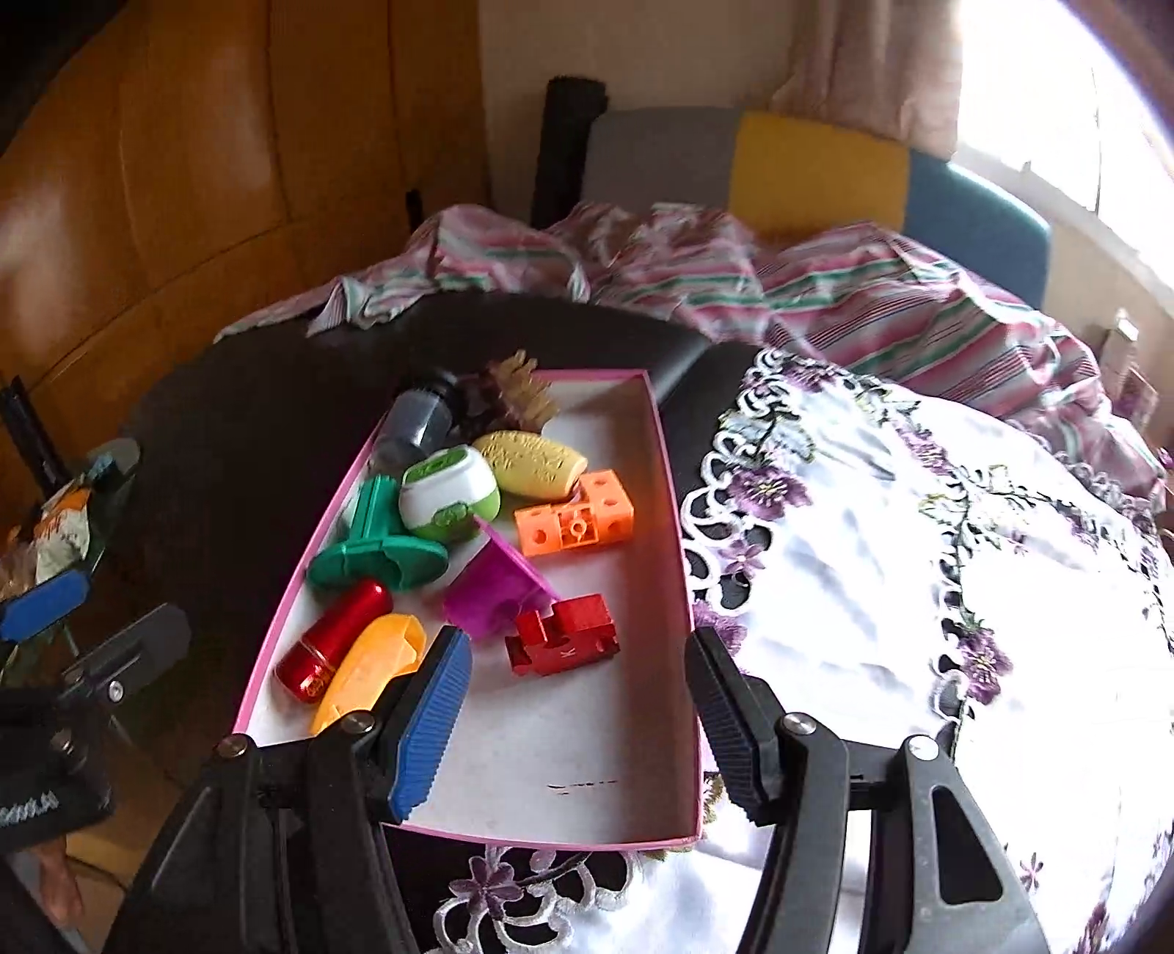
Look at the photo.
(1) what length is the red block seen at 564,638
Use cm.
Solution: 4.6 centimetres.
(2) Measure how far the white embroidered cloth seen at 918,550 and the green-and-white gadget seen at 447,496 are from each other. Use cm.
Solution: 29.6 centimetres.
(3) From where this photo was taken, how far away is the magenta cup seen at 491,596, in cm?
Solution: 18.7 centimetres.
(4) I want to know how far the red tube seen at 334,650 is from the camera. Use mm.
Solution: 177 millimetres.
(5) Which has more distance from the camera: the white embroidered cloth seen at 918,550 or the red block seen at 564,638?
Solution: The white embroidered cloth.
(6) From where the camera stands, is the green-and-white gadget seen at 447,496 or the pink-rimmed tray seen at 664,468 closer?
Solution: The green-and-white gadget.
